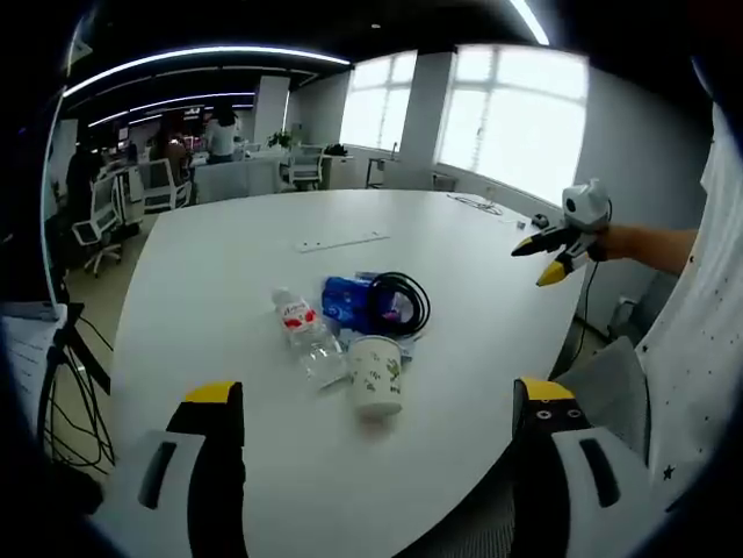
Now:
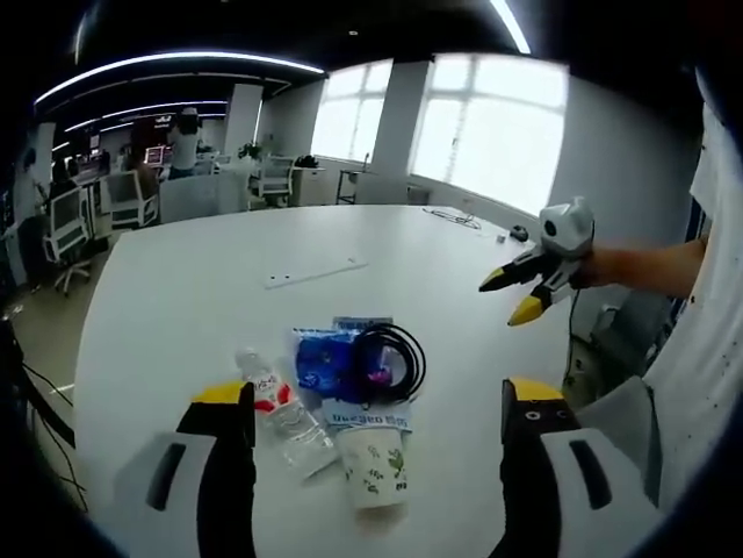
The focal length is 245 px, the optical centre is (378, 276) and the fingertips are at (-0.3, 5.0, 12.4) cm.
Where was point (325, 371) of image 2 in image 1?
[345, 307]
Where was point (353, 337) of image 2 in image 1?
[370, 283]
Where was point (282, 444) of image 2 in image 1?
[305, 357]
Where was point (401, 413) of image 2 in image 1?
[405, 345]
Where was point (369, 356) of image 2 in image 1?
[382, 299]
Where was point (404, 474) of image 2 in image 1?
[399, 382]
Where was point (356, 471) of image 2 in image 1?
[359, 372]
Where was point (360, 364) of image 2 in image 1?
[374, 305]
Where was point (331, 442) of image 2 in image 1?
[344, 357]
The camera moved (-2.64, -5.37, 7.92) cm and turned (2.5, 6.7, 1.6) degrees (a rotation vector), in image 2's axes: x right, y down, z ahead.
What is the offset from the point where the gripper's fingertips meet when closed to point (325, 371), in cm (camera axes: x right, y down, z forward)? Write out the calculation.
Match in image 1: (345, 307)
Lens distortion: too large to triangulate
Estimated depth ≈ 28.4 cm
Right of the camera ≈ -6.6 cm
Down from the camera ≈ 11.8 cm
From the fingertips = (right, down, depth) - fingertips = (-6.6, 11.8, 28.4) - (-0.3, 5.0, 12.4) = (-6.3, 6.8, 16.0) cm
Between the fingers? no
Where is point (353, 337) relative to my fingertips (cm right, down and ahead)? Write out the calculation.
Match in image 1: (370, 283)
Lens distortion: small
Corrected for the turn = (370, 283) rotated by (-2.5, -6.7, -1.6) degrees = (341, 294)
Shift in y = 294 - 337 = -43 px
Pixels from centre = 294 - 276 = 18 px
Depth = (focal length · move down - pixels from centre · move ahead) / shift = (245 · (-5.37) - 18 · 7.92) / (-43) = (-1315.65 - 142.56) / (-43) = -1458.21 / (-43) = 33.9 cm
Right of the camera ≈ -3.6 cm
Down from the camera ≈ 8.7 cm
From the fingertips = (right, down, depth) - fingertips = (-3.6, 8.7, 33.9) - (-0.3, 5.0, 12.4) = (-3.3, 3.7, 21.5) cm
Between the fingers? no
